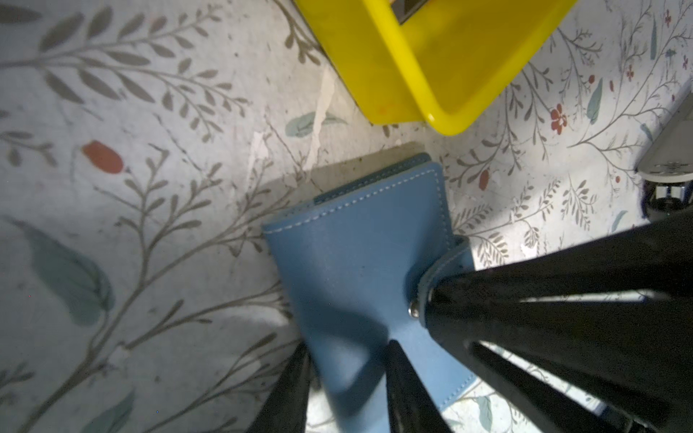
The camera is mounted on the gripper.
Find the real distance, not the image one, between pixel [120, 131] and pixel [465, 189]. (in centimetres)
14.0 cm
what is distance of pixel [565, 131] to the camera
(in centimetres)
16.4 cm
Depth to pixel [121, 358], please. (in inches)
2.9 in
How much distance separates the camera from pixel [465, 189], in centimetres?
12.8 cm
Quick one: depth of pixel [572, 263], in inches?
2.5 in
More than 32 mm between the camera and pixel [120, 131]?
Yep
